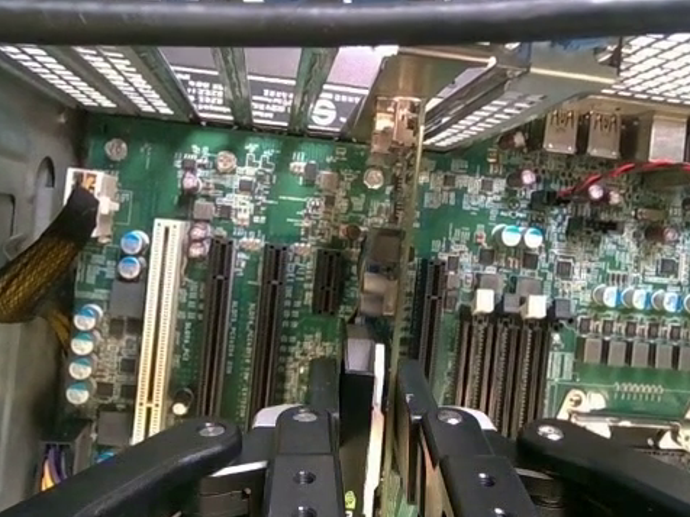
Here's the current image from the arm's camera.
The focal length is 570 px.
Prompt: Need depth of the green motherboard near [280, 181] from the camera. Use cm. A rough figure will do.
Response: ~22 cm

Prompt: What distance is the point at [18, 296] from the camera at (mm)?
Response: ~148 mm

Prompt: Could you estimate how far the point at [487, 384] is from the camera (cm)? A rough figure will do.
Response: ~23 cm

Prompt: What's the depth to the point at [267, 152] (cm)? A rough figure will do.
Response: ~22 cm

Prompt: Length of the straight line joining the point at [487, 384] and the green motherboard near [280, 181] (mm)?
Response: ~116 mm

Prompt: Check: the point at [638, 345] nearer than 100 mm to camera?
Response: no

